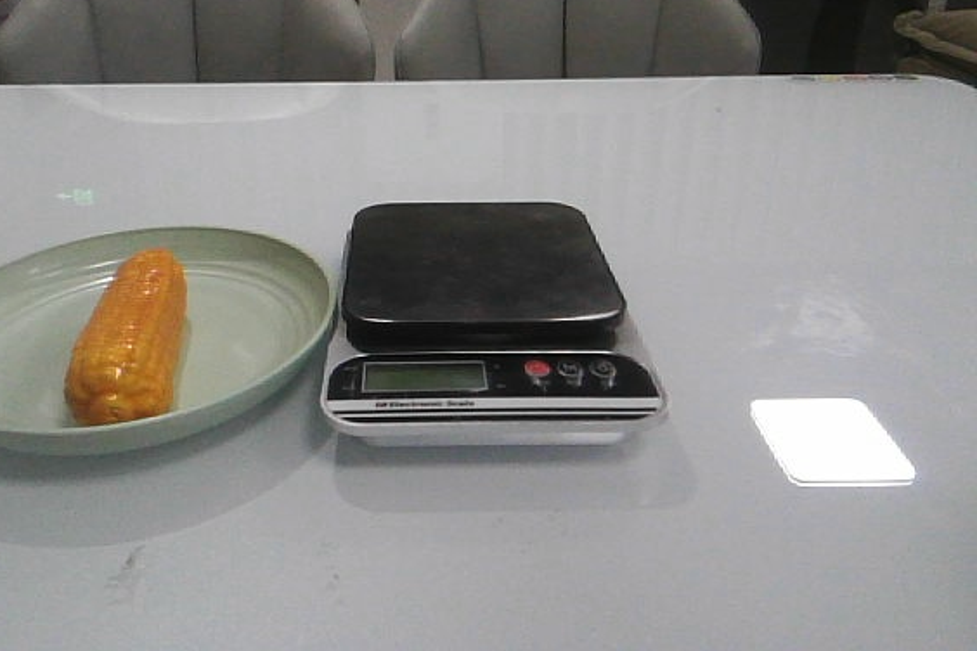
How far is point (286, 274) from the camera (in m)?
0.48
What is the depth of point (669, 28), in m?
1.17
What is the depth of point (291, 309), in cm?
46.4
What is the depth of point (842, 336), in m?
0.45
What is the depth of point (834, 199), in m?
0.63
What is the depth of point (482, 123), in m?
0.83
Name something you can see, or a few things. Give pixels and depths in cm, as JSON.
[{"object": "orange corn cob", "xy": [127, 355], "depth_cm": 35.1}, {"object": "black electronic kitchen scale", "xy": [478, 322], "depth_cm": 39.4}]
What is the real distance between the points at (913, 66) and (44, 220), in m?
1.65
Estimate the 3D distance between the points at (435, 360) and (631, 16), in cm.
92.2
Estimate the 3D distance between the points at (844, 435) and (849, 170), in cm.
38.0
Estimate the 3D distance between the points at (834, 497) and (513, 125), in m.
0.53
